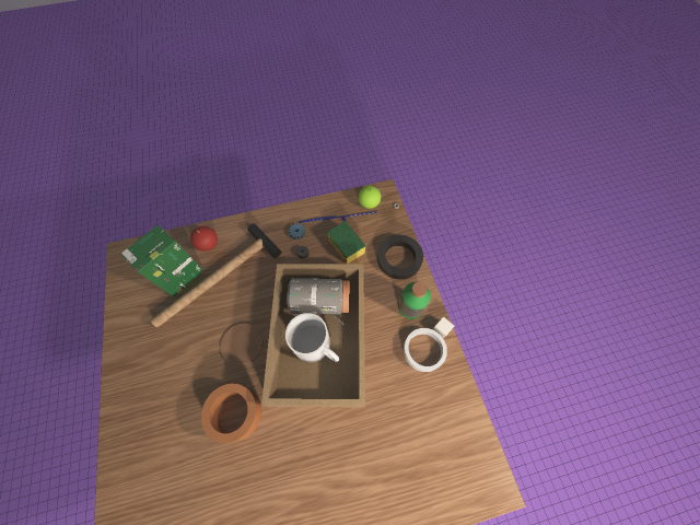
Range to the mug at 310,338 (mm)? 777
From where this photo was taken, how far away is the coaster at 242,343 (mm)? 776
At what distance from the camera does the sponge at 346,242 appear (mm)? 845
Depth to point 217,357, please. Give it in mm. 768
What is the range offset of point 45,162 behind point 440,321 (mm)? 1371
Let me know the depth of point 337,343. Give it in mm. 775
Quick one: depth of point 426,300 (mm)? 720
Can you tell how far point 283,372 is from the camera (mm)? 750
